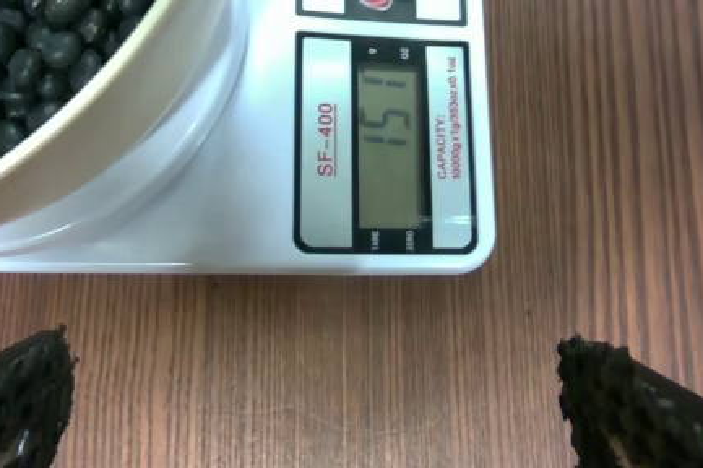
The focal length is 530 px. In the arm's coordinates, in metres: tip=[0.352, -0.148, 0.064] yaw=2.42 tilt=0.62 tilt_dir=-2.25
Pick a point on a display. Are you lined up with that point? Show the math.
Display: pixel (390, 208)
Going straight down, the gripper lands at: (333, 319)
Gap right in the picture ≈ 0.017 m
Gap up in the picture ≈ 0.035 m
Picture right, in the arm's axes = (cos(yaw), sin(yaw)) = (cos(2.42), sin(2.42)) = (-0.751, 0.661)
Picture up, in the arm's axes = (-sin(yaw), cos(yaw)) = (-0.661, -0.751)
Move = gap right × picture right + gap up × picture up = 0.017 × (-0.751, 0.661) + 0.035 × (-0.661, -0.751) = (-0.036, -0.015) m
New position = tip + move = (0.352, -0.148) + (-0.036, -0.015) = (0.316, -0.163) m
Length of the move = √((-0.036)² + (-0.015)²) = 0.039 m
Lined up (within 0.02 m)? 0.039 ≥ 0.02, so no
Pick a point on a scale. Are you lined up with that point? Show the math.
Scale: pixel (307, 169)
Going straight down, the gripper lands at: (333, 319)
Gap right in the picture ≈ -0.008 m
Gap up in the picture ≈ 0.045 m
Picture right, in the arm's axes = (cos(yaw), sin(yaw)) = (cos(2.42), sin(2.42)) = (-0.751, 0.661)
Picture up, in the arm's axes = (-sin(yaw), cos(yaw)) = (-0.661, -0.751)
Move = gap right × picture right + gap up × picture up = -0.008 × (-0.751, 0.661) + 0.045 × (-0.661, -0.751) = (-0.024, -0.039) m
New position = tip + move = (0.352, -0.148) + (-0.024, -0.039) = (0.328, -0.187) m
Length of the move = √((-0.024)² + (-0.039)²) = 0.046 m
Lined up (within 0.02 m)? 0.046 ≥ 0.02, so no
